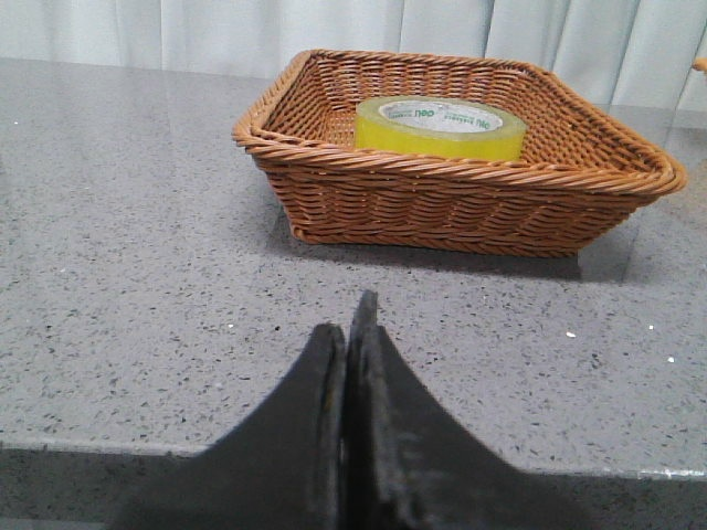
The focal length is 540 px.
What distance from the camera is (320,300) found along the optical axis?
26.8cm

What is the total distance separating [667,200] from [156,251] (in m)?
0.381

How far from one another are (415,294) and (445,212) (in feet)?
0.154

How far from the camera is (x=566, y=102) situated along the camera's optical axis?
0.435 metres

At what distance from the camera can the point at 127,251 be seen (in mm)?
299

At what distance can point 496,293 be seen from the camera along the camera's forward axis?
0.943 ft

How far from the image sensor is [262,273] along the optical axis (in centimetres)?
28.7

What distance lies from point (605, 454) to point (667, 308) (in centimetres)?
12.5

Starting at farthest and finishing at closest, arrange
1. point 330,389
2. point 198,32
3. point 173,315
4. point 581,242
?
point 198,32
point 581,242
point 173,315
point 330,389

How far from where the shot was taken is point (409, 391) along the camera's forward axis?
0.268 feet

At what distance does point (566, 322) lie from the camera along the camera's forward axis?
0.876 ft

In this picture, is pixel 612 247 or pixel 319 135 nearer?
pixel 612 247

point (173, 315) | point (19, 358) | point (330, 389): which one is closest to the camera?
point (330, 389)

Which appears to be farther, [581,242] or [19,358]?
[581,242]

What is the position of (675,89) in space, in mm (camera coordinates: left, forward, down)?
(-441, 751, -207)

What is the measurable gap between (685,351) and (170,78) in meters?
0.645

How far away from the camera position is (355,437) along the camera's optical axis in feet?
0.292

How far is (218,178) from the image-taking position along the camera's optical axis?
15.90 inches

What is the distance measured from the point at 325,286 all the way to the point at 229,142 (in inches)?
9.76

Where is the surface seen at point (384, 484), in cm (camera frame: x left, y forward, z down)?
(-0.3, 6.0, 2.7)

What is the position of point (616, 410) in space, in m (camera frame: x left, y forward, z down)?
(-0.103, 0.215, 0.067)

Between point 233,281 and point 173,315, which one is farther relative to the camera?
point 233,281

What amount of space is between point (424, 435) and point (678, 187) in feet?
0.846
